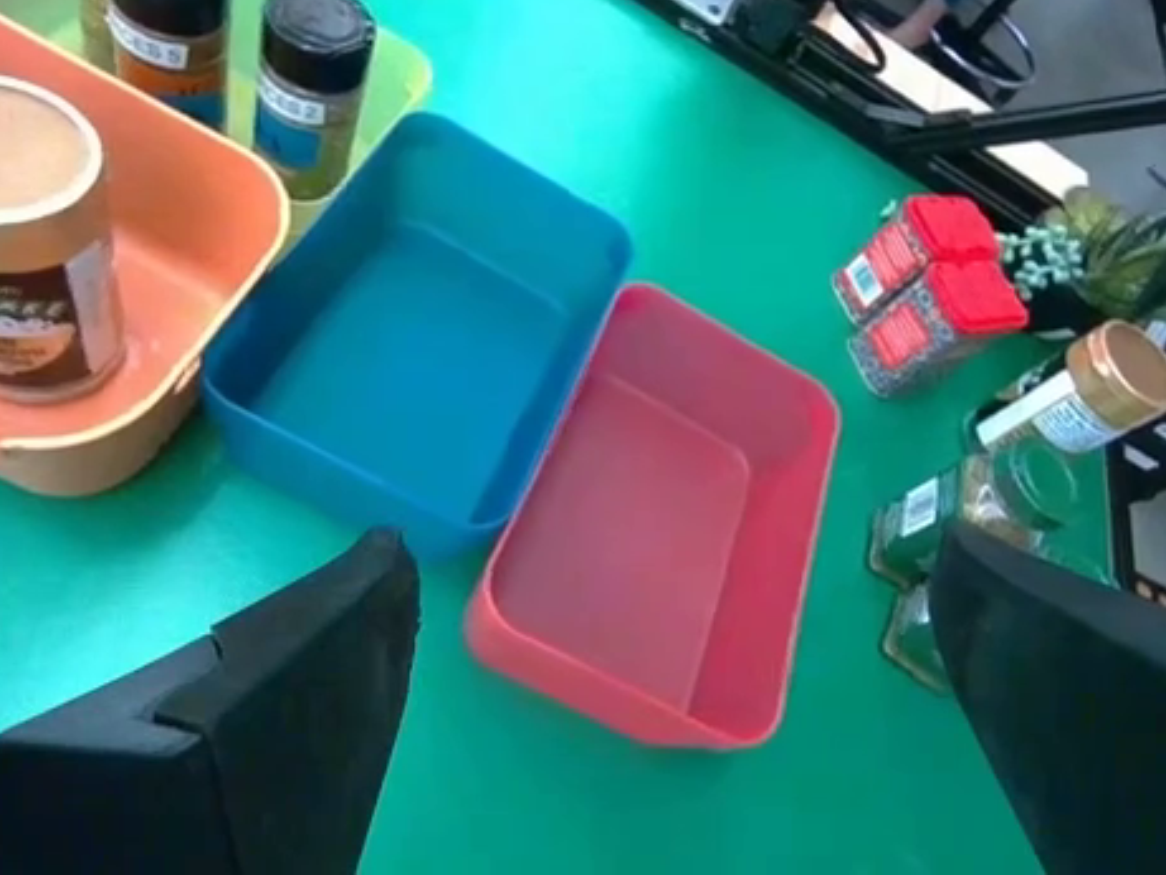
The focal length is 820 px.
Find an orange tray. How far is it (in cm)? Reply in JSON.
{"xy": [198, 195], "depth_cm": 33.9}
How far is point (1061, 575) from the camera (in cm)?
8.6
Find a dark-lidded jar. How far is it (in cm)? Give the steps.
Location: (1007, 491)
Opposite edges: (872, 540), (1073, 481)
Size in pixels = √((1073 − 872)² + (540 − 481)²) = 209 px
True size ≈ 10.5 cm
Distance = focal length × true size ÷ size in pixels = 820 × 10.5 ÷ 209 = 41.2 cm
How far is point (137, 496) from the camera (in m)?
0.321
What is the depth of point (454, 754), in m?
0.325
